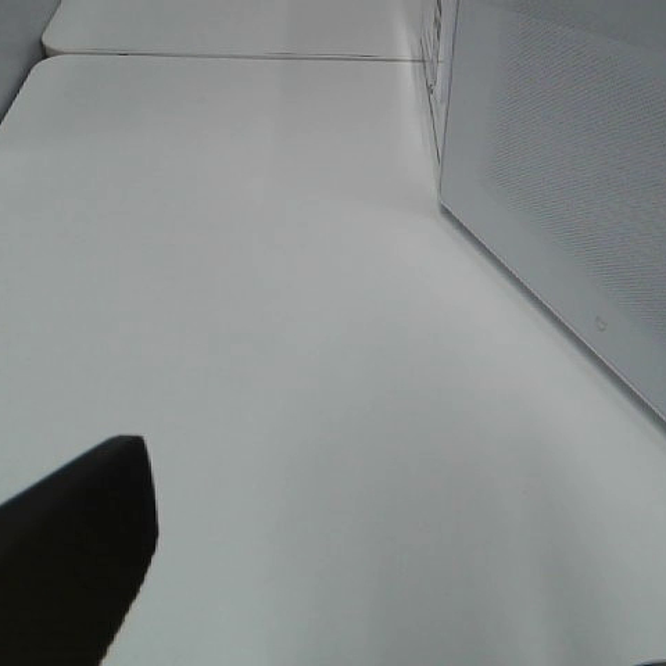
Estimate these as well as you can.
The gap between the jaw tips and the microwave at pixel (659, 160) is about 268 millimetres.
